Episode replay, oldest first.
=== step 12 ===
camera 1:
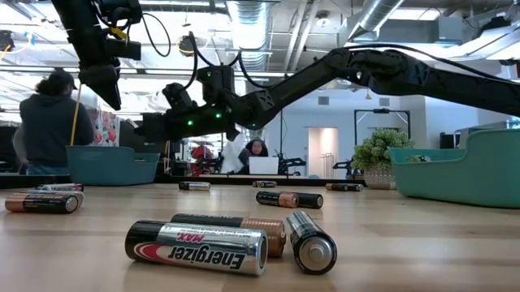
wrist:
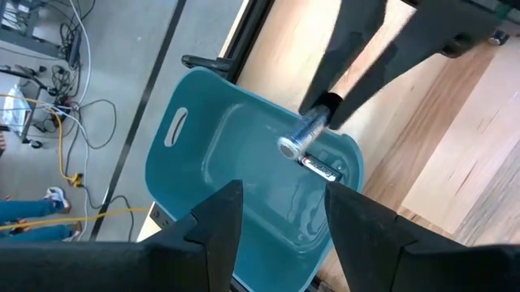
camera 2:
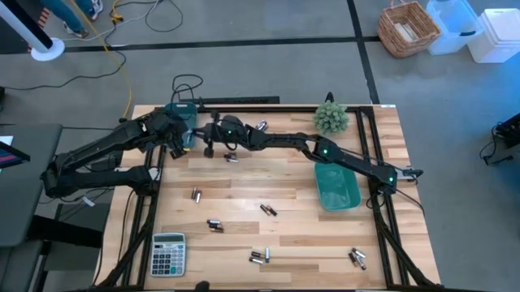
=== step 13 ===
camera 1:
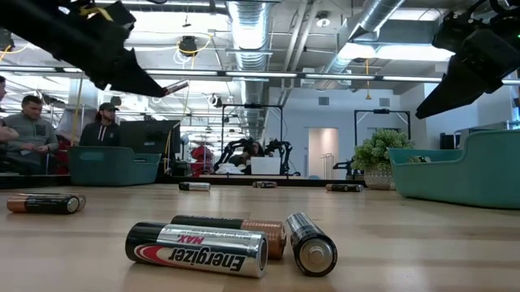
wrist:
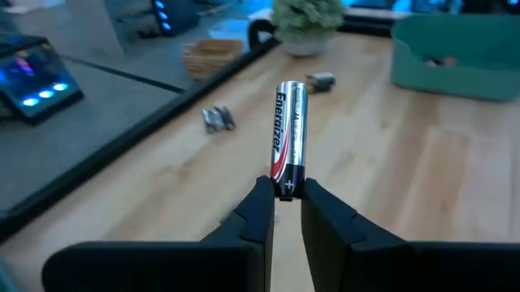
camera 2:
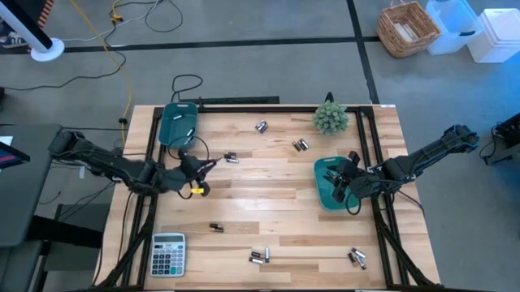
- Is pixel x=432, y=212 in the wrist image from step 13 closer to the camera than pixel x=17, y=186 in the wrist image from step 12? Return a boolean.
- True
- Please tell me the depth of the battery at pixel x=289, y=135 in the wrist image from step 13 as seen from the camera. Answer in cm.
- 10.5 centimeters.
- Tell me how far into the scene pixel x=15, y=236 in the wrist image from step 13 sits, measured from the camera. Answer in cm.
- 29.5 centimeters.
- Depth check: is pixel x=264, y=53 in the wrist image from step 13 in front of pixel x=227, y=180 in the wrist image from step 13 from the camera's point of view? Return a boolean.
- False
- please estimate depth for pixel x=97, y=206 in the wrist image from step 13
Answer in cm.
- 31.7 centimeters.
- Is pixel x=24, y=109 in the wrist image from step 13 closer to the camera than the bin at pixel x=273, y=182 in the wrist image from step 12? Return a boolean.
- False
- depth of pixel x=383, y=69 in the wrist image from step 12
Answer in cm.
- 12.8 centimeters.
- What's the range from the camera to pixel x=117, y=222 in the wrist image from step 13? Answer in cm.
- 29.6 centimeters.
